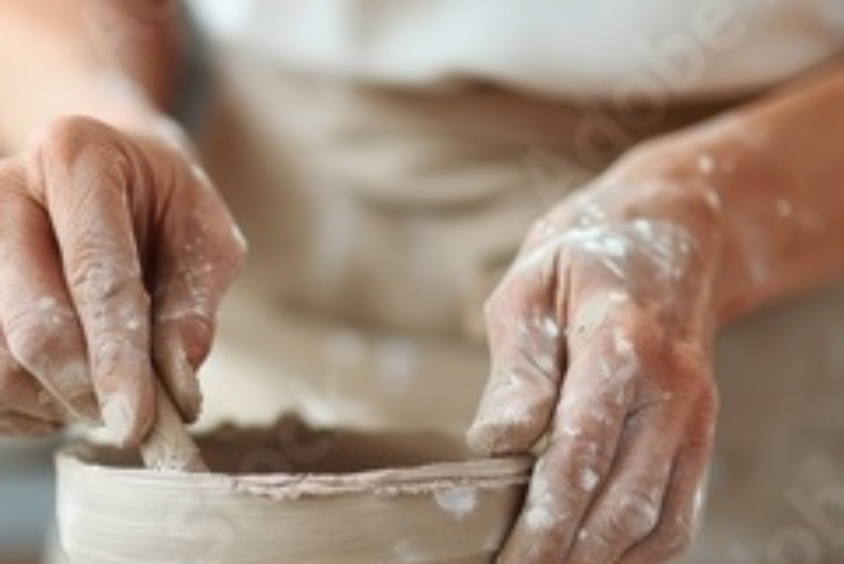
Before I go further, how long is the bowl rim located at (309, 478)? 5.7 in
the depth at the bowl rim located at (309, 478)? 41.7 in
